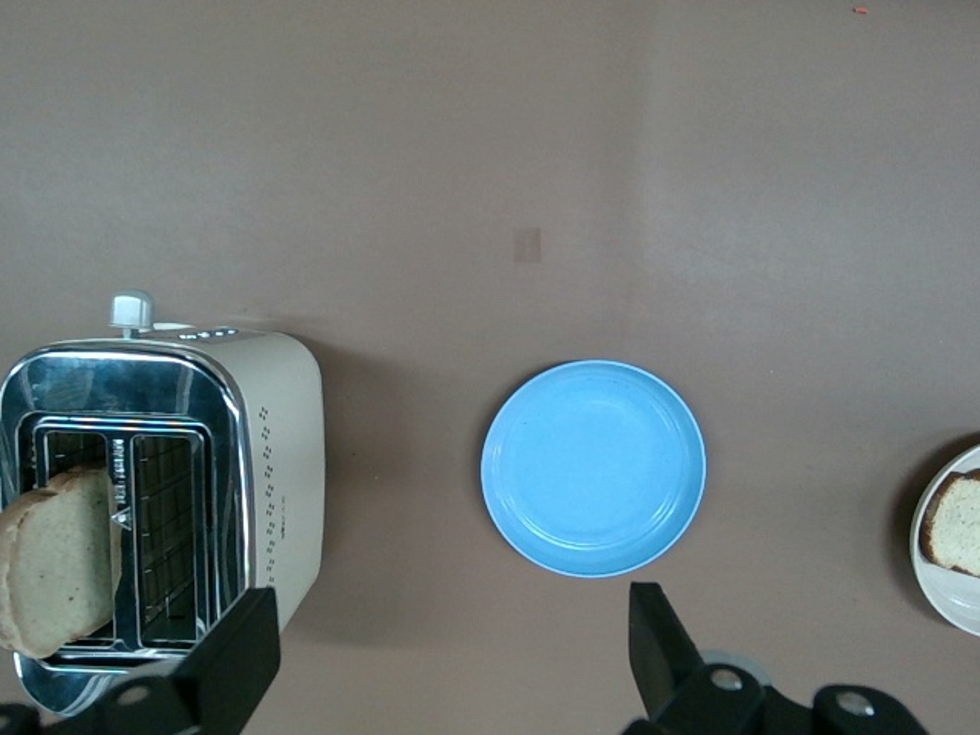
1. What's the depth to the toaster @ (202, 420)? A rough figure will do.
about 35 cm
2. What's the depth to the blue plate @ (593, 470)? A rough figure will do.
about 54 cm
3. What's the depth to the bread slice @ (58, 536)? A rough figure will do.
about 35 cm
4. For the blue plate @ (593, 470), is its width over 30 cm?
no
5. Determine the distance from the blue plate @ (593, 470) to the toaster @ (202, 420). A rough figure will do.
about 33 cm
